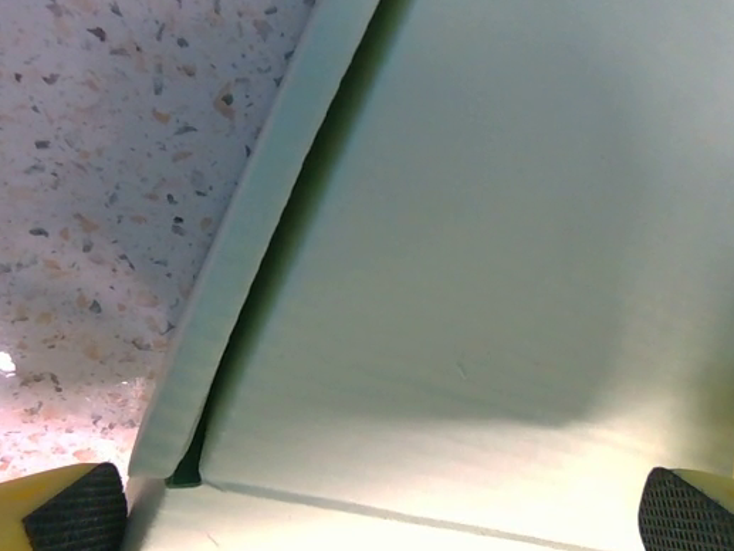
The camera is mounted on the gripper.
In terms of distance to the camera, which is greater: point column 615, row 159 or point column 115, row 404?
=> point column 115, row 404
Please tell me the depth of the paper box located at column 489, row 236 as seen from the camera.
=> 9.6cm
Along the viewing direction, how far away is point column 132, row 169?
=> 10.3cm
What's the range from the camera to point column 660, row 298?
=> 10.4cm
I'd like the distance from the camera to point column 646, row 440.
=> 11.5cm
